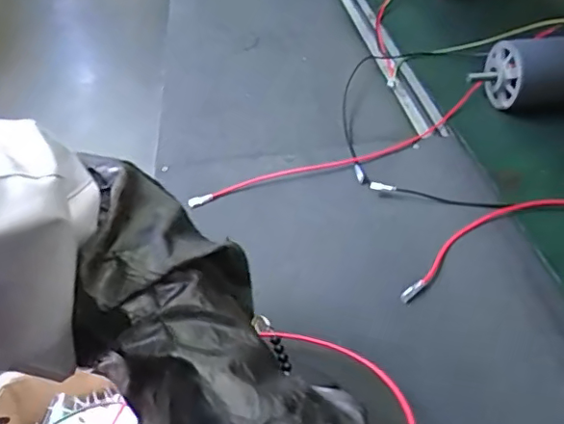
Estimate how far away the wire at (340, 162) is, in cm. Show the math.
Endpoints: (189, 206), (480, 86)
Real span ≈ 34.8 cm
Span in pixels = √((480 − 189)² + (206 − 86)²) = 315 px
Focal length ≈ 560 px
Distance from the camera = focal length × real span / span in pixels = 560 × 34.8 / 315 = 61.9 cm
